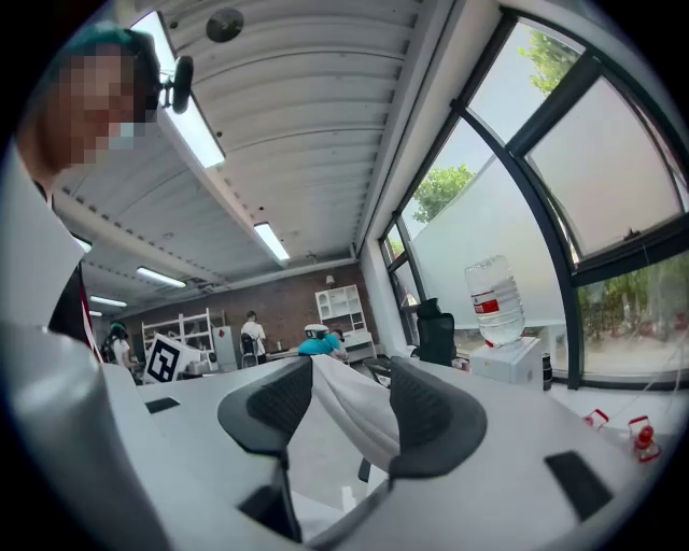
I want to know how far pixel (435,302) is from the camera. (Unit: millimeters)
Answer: 1340 mm
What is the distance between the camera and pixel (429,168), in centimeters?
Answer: 164 cm
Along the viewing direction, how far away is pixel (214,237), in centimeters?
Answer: 258 cm
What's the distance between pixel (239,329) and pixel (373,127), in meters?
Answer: 5.46 m
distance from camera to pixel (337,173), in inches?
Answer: 81 in
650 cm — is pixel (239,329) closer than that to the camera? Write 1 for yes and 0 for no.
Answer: 1
